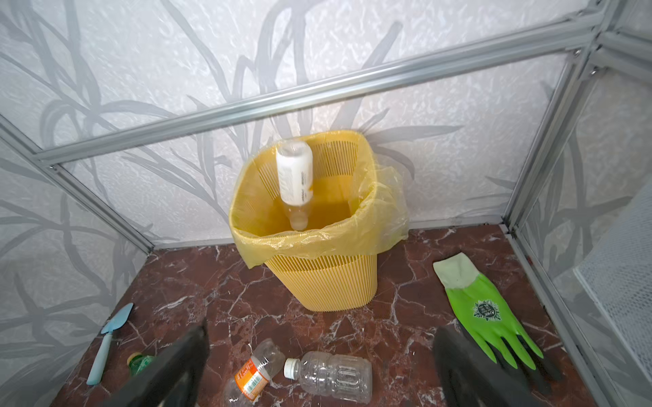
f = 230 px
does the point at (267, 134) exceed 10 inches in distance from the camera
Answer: Yes.
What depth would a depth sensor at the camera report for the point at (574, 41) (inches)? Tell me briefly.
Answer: The point at (574, 41) sits about 12.9 inches away.
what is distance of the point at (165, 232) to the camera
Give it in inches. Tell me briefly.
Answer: Around 33.0 inches.
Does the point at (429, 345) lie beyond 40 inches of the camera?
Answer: No.
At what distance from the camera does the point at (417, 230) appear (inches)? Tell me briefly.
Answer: Roughly 24.2 inches.
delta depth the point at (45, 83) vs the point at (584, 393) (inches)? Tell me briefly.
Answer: My estimate is 5.9 inches.
